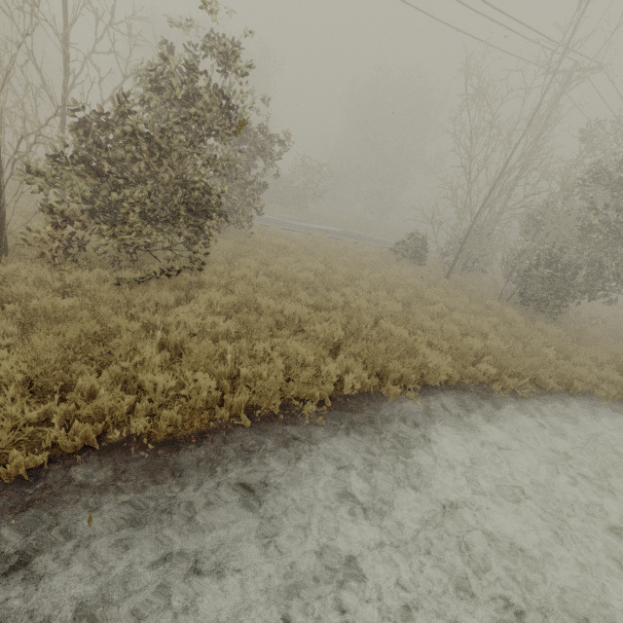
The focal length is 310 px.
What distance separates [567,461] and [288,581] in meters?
5.72

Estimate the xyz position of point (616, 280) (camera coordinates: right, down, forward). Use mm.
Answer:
(12223, -1228, 12477)

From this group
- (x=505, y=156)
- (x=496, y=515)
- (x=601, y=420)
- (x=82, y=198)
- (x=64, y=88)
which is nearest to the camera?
(x=496, y=515)

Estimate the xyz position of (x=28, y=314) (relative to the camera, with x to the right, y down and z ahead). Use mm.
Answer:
(-4777, 58, 5262)

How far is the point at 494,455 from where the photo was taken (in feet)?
17.8

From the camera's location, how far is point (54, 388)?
4043 mm

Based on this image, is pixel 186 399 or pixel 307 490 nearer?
pixel 307 490

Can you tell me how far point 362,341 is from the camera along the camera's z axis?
7414 mm

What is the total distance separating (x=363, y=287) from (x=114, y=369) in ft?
28.4

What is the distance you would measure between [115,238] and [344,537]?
21.0 ft

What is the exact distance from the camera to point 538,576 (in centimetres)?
375

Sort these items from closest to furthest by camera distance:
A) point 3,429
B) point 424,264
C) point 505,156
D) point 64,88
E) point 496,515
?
point 3,429 → point 496,515 → point 64,88 → point 505,156 → point 424,264

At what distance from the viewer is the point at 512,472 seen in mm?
5184

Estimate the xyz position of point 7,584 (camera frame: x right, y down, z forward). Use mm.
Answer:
(-2420, 2173, 2479)

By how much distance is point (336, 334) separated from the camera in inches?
269

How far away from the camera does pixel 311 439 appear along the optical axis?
4.58 m

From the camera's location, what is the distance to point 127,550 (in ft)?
9.45

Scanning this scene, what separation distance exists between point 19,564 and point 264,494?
7.09ft

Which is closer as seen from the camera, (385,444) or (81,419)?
(81,419)

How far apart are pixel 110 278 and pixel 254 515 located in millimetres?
6058

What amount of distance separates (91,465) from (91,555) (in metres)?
0.92

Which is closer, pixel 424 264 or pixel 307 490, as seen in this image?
pixel 307 490

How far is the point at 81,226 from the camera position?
19.4 ft
